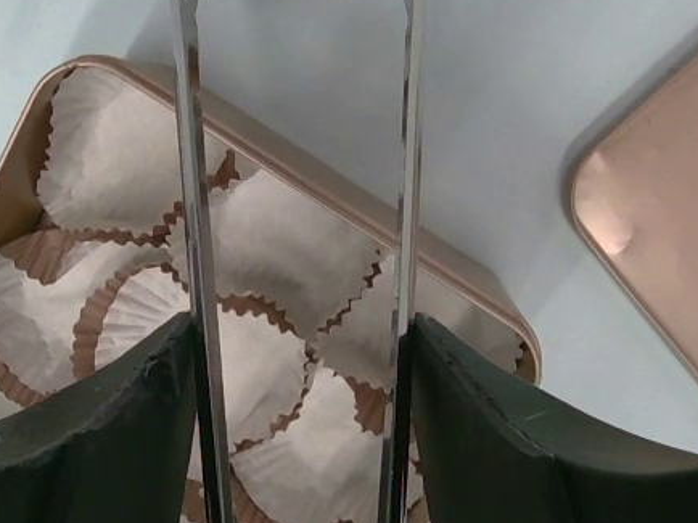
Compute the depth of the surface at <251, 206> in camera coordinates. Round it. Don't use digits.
twenty-three centimetres

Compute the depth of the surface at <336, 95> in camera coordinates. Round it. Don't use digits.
twenty-four centimetres

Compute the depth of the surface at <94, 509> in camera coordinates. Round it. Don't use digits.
eight centimetres

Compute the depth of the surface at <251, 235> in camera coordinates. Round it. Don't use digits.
twenty-four centimetres

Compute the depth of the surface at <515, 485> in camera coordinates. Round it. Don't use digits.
seven centimetres

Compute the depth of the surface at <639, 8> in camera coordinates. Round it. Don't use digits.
twenty-three centimetres

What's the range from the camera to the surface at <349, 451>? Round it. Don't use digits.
twenty-four centimetres

